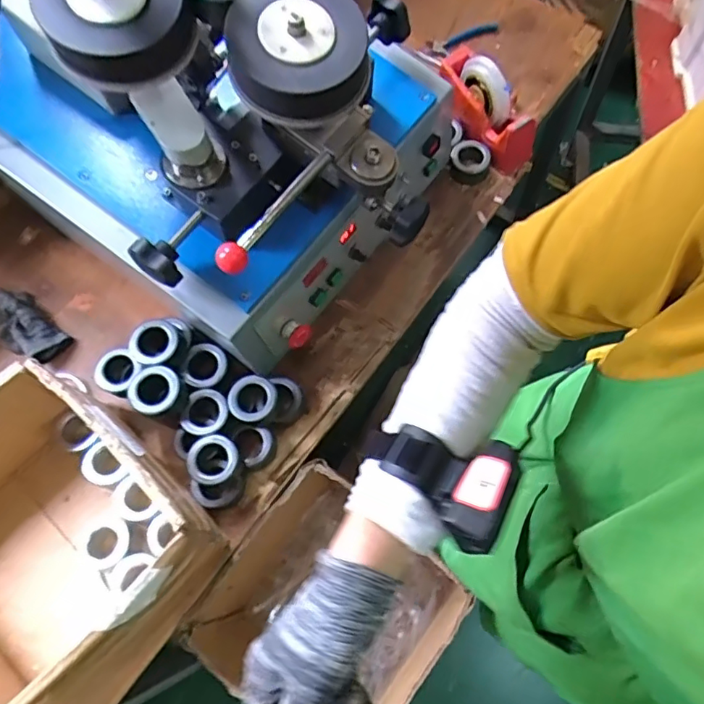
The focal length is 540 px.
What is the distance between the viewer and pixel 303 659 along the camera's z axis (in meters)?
0.300

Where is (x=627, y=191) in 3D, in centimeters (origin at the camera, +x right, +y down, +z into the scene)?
(13.2, -7.6, 25.0)

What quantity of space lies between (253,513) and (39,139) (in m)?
0.564

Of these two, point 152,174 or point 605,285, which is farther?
point 152,174

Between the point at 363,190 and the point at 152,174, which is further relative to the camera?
the point at 152,174

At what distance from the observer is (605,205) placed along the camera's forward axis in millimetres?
264

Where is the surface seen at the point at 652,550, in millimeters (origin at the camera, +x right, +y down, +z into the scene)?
(145, 96, 243)

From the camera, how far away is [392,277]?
0.880 meters

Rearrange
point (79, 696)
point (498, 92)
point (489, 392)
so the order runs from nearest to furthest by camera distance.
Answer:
1. point (489, 392)
2. point (79, 696)
3. point (498, 92)

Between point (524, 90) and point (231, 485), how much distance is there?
848 millimetres

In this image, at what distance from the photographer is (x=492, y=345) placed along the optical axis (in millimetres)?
337

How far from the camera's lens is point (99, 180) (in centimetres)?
73.1

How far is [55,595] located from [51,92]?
662 mm

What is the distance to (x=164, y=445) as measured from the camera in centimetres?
81.5

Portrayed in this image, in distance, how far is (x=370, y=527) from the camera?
323 millimetres

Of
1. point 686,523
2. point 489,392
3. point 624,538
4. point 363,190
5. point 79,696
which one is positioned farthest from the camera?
point 79,696

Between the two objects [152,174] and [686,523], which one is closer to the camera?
[686,523]

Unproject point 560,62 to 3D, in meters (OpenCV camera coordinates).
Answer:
(0.388, -0.534, 0.995)

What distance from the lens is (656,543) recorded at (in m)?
0.241

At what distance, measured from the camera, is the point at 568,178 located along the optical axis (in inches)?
68.56

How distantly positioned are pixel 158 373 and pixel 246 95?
0.388 m

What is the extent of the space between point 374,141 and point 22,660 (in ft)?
2.571

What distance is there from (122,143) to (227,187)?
188mm
